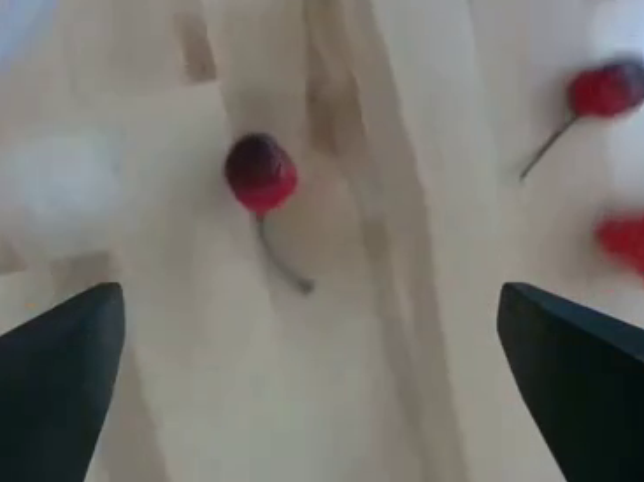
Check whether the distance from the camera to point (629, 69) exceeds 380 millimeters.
no
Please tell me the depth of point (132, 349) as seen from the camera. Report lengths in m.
0.176
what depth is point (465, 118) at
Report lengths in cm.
19.6
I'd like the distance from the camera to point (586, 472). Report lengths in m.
0.089
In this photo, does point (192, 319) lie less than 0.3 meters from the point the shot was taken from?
yes
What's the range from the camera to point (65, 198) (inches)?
6.5
